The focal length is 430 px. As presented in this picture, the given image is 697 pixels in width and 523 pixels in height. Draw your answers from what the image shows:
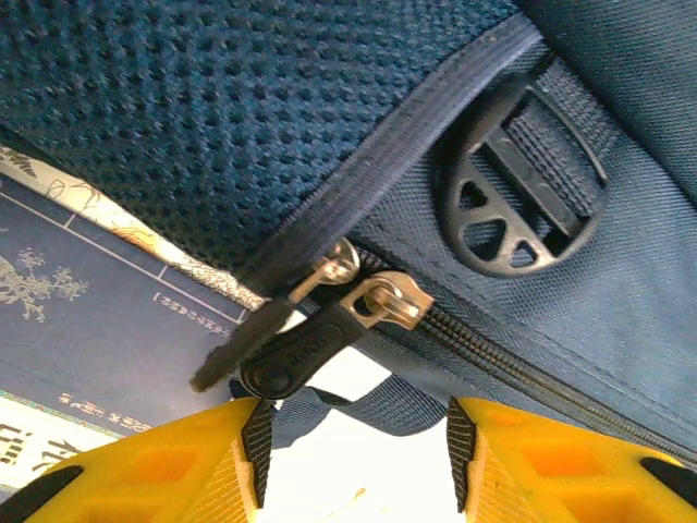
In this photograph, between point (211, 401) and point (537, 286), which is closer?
point (537, 286)

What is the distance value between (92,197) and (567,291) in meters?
0.222

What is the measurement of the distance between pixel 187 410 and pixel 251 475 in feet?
0.532

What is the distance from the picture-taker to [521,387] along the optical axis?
99 millimetres

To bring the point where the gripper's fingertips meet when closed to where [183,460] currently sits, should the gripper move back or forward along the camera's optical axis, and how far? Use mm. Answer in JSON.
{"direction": "back", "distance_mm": 22}

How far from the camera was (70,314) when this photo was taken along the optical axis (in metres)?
0.199

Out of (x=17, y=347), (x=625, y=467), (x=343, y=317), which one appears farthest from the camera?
(x=17, y=347)

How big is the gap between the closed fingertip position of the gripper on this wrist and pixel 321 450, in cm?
19.6

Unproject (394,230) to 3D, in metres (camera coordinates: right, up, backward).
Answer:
(0.008, 0.006, -0.084)

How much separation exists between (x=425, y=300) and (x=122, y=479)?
0.058m

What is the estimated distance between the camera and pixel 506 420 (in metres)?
0.078

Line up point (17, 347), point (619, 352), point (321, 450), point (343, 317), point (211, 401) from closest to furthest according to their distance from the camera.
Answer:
point (343, 317)
point (619, 352)
point (17, 347)
point (211, 401)
point (321, 450)

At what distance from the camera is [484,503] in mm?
72

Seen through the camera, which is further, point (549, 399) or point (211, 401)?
point (211, 401)

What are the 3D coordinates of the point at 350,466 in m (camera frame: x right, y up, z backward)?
(-0.001, -0.135, -0.278)

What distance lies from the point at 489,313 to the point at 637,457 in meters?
0.037

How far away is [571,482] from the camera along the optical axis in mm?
58

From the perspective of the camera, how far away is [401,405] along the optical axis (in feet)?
0.486

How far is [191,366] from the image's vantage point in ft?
0.737

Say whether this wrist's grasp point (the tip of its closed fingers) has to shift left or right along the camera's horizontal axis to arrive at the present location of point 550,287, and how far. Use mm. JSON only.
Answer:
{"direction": "right", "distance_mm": 44}

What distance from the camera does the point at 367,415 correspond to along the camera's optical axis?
15.8 centimetres

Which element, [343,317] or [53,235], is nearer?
[343,317]

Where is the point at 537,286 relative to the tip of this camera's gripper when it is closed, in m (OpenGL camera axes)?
(0.040, 0.029, -0.002)

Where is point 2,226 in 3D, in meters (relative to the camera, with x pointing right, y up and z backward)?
(-0.159, 0.016, -0.191)

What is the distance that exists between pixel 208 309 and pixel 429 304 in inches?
6.95

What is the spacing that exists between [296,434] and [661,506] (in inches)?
6.95

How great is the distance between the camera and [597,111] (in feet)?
0.330
